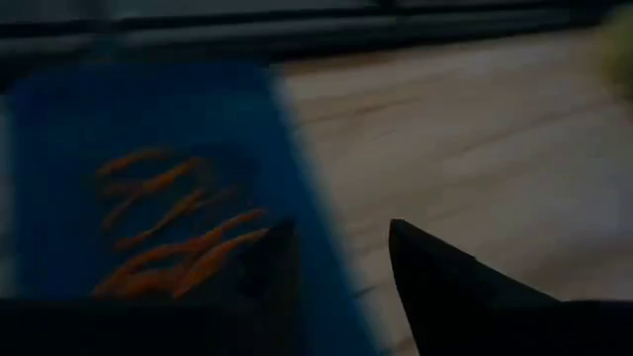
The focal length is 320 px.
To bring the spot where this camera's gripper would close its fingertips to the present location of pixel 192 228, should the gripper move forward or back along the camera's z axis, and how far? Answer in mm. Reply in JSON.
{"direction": "forward", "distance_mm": 86}

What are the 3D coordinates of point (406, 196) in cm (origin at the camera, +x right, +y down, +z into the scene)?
(7.0, 1.2, 25.6)

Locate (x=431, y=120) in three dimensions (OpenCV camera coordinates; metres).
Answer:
(0.107, -0.058, 0.304)

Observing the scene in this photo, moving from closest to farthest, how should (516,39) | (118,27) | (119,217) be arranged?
(119,217) → (118,27) → (516,39)

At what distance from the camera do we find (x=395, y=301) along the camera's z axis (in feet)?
0.704

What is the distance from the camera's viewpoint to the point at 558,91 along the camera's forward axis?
1.291 feet

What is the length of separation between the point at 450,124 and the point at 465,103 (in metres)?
0.042

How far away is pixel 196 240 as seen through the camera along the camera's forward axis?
0.192 metres

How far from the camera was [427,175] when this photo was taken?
272 millimetres

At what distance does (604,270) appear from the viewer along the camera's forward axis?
0.282 meters

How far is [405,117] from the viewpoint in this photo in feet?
0.968

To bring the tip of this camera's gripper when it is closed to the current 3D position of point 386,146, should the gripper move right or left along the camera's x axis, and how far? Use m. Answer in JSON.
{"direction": "right", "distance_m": 0.047}

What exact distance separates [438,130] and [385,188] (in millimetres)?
94

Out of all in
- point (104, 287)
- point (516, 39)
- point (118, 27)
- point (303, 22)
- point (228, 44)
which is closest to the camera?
point (104, 287)

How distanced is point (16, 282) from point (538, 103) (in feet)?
1.573

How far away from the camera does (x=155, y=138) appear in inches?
8.31

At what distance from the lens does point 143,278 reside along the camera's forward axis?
0.568 feet

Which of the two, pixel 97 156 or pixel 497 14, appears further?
pixel 497 14

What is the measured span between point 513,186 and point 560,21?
33.4 cm

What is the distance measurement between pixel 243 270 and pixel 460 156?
271 mm

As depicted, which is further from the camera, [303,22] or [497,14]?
[497,14]

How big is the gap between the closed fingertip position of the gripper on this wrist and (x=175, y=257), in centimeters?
12.1

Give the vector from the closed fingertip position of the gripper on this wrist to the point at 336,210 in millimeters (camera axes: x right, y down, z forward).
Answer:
(3, 2, 123)

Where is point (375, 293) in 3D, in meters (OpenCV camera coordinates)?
(0.038, 0.075, 0.213)

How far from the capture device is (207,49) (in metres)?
0.251

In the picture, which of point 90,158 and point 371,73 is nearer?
point 90,158

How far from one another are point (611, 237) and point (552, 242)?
3.13 inches
